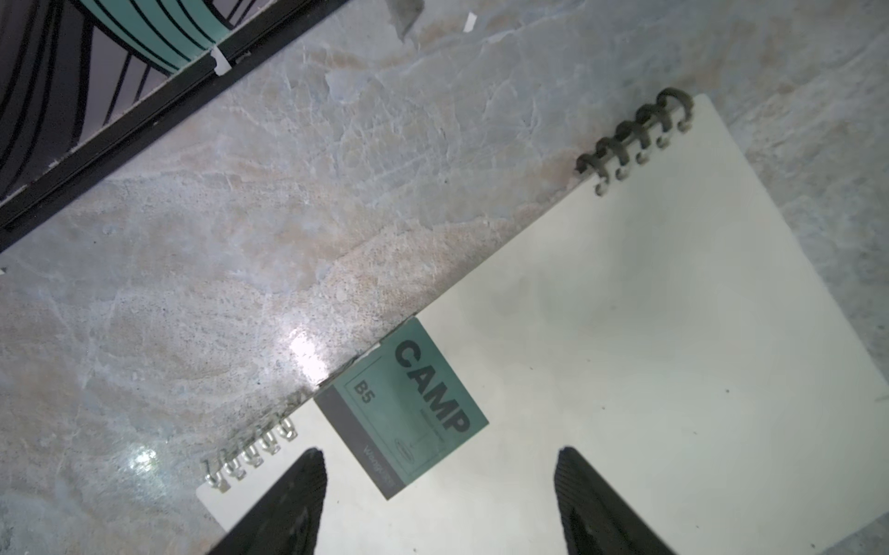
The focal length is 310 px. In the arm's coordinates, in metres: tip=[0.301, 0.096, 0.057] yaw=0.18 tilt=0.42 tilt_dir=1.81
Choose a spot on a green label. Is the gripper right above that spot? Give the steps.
Green label: pixel (399, 407)
Where the gripper would land: (442, 392)
Offset right in the image ≈ -0.019 m
Offset up in the image ≈ -0.007 m
Image right, in the arm's axes = (cos(yaw), sin(yaw)) = (cos(0.18), sin(0.18)) = (0.984, 0.179)
Image up, in the arm's axes = (-sin(yaw), cos(yaw)) = (-0.179, 0.984)
Move = offset right × image right + offset up × image up = -0.019 × (0.984, 0.179) + (-0.007) × (-0.179, 0.984) = (-0.017, -0.010) m
Goal = tip + move = (0.301, 0.096) + (-0.017, -0.010) = (0.284, 0.086) m
Length of the move = √((-0.017)² + (-0.010)²) = 0.01972 m
Lined up (within 0.02 m)? 0.01972 < 0.02, so yes
